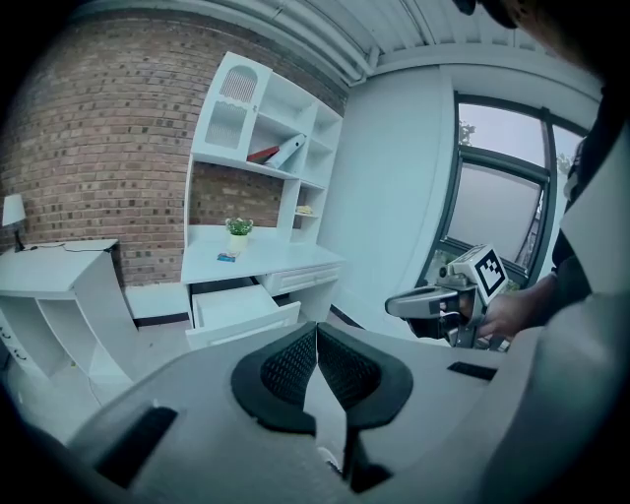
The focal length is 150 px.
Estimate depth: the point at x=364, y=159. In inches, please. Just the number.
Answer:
48.0
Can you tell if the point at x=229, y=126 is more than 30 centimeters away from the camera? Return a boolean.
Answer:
True
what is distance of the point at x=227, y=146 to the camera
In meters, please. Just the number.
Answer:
0.638
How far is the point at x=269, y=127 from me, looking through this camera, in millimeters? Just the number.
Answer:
829
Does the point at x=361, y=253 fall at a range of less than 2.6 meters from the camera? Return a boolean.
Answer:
True
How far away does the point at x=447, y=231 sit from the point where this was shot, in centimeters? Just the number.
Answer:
101.2
